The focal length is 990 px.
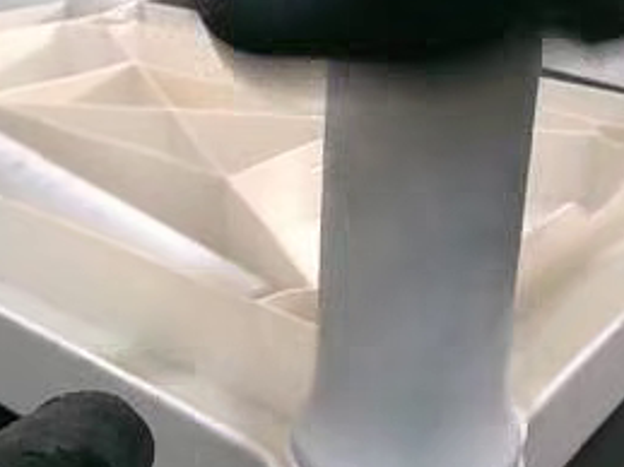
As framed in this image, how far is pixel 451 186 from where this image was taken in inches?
6.24

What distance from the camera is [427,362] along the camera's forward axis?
0.571 feet

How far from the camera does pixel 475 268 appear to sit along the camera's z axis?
0.17 m

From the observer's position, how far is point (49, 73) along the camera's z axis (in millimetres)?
575

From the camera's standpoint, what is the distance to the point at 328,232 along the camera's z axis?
0.17 m

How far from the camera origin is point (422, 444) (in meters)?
0.18

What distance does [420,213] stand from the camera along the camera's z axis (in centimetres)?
16.1

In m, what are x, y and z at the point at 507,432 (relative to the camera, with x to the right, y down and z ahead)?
(0.039, 0.040, 0.191)

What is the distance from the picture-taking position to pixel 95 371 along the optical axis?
243mm

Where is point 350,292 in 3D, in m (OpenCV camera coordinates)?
(0.007, 0.011, 0.174)

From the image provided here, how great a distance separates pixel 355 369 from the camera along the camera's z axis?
0.588 ft

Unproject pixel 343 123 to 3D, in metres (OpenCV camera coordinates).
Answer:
(0.005, -0.018, 0.162)
